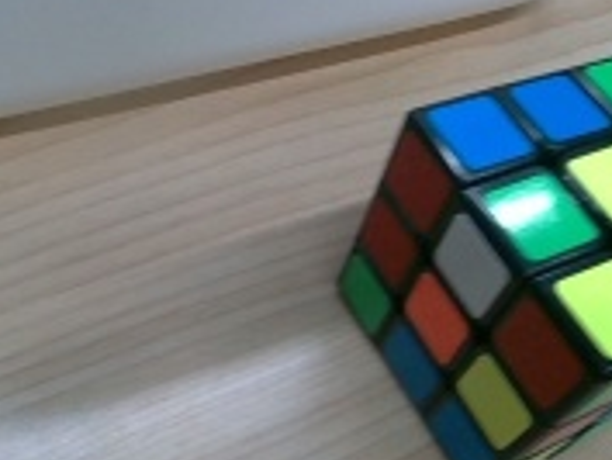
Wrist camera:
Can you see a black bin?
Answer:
no
Do you have the cube in sight?
Answer:
yes
Depth comparison between the spot at [46, 440] and the spot at [285, 271]: which is farther?
Answer:
spot at [285, 271]
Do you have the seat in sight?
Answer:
no
